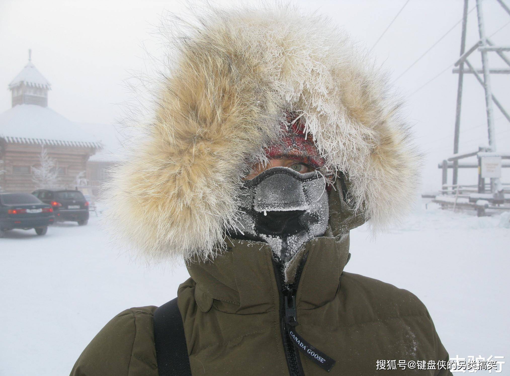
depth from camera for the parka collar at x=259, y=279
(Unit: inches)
20 in
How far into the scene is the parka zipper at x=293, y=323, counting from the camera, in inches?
19 in
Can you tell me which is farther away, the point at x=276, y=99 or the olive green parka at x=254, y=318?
The point at x=276, y=99
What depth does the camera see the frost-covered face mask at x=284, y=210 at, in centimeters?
56 cm
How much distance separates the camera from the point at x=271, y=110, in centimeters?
57 cm
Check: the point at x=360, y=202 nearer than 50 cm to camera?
No
